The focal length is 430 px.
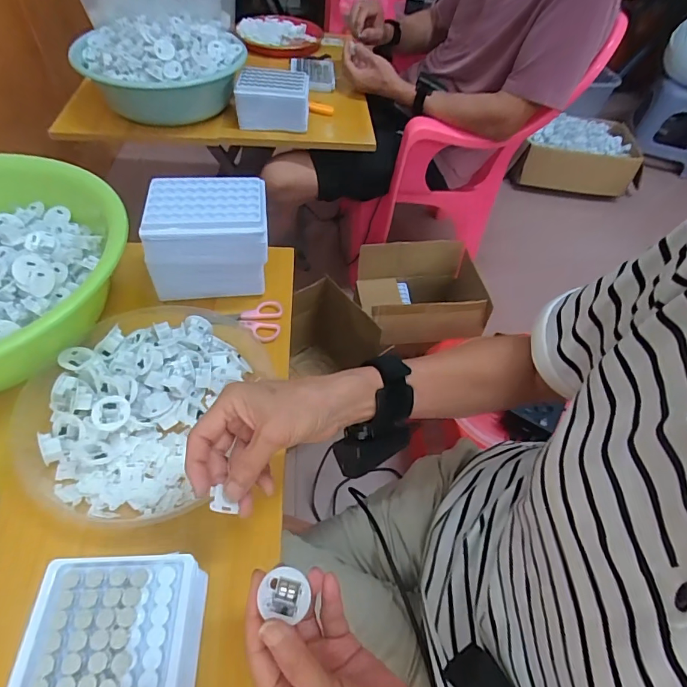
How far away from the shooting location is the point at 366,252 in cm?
100.9

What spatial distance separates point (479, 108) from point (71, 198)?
0.739 m

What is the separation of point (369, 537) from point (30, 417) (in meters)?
0.360

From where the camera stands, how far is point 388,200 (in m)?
1.031

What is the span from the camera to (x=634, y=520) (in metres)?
0.214

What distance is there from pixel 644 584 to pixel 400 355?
84.9cm

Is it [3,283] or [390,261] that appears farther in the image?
[390,261]

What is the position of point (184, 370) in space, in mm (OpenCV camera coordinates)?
(-163, 27, 440)

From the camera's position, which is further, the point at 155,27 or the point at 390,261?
the point at 390,261

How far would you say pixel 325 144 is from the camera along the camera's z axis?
81.8 cm

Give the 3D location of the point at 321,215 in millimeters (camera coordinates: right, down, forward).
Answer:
(-70, -409, 1370)

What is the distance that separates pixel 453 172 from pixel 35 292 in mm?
891

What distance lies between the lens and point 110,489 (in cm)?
38.5

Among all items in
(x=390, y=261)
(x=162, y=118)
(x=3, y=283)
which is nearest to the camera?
(x=3, y=283)

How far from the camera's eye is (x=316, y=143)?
0.817 m

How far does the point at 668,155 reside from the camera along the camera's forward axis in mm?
1768

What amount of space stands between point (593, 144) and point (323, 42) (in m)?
1.109

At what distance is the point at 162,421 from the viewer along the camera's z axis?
42.2cm

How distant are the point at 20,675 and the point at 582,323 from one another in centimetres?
42.9

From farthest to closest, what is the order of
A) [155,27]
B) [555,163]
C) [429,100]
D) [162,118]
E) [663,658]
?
[555,163]
[429,100]
[162,118]
[155,27]
[663,658]

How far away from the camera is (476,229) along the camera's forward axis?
126.5cm

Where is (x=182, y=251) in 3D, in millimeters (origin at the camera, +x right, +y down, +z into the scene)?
(-172, -99, 458)

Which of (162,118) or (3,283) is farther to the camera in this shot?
(162,118)
